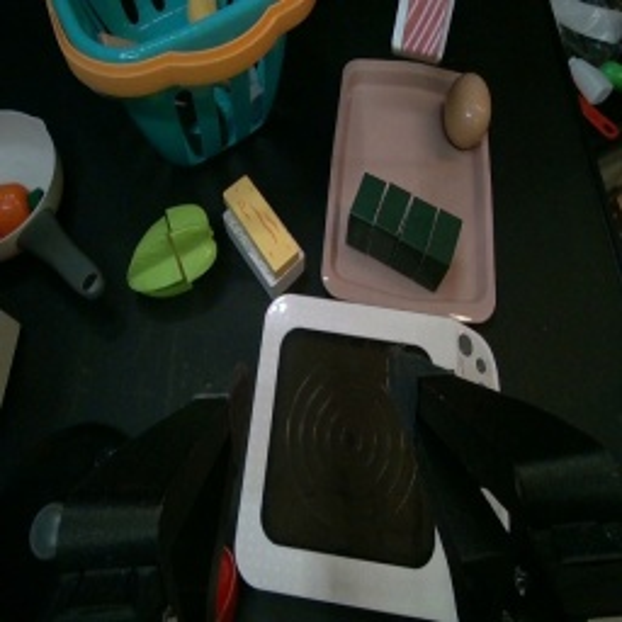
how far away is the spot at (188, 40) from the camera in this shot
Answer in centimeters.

Approx. 22.9 centimeters

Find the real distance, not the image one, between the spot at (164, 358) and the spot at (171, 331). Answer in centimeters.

Approx. 1.7 centimeters

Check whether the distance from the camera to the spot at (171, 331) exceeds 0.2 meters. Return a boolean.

True

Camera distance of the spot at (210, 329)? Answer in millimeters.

Approx. 306 millimeters

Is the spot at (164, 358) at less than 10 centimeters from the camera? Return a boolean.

False

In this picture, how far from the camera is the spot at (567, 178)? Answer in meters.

Approx. 0.359 meters

